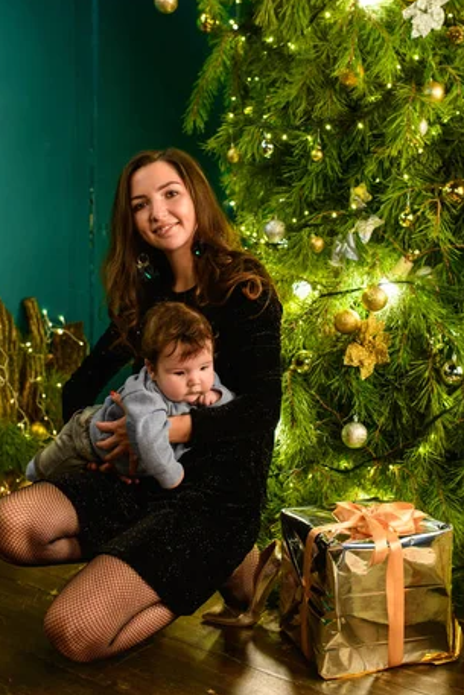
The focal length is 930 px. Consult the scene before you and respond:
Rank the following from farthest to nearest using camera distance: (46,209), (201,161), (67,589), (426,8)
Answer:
(201,161)
(46,209)
(426,8)
(67,589)

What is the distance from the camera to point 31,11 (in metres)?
3.46

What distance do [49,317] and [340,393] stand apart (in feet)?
4.85

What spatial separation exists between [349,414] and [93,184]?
5.35ft

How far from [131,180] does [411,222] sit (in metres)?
0.77

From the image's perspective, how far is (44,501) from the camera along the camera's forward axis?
2.28m

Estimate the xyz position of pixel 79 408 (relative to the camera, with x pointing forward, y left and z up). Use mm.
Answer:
(2549, 416, -166)

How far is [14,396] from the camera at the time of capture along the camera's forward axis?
11.3 feet

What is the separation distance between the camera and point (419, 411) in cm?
264

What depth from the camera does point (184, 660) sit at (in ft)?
7.14

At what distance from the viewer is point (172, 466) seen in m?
2.13

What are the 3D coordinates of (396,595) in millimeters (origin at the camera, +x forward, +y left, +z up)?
(2056, -364, -548)

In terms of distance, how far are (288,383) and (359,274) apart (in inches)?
14.6

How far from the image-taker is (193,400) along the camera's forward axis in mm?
2228

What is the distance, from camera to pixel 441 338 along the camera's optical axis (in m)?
2.54

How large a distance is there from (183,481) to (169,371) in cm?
27

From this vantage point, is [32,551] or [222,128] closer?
[32,551]

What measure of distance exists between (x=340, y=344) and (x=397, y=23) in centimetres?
89

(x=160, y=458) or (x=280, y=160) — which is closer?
(x=160, y=458)

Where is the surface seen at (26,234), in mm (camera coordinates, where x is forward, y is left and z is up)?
(3541, 783, 429)

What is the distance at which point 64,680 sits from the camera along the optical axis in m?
2.06

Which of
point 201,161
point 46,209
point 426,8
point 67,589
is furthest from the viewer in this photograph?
point 201,161

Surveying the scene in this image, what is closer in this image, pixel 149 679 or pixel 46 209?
pixel 149 679
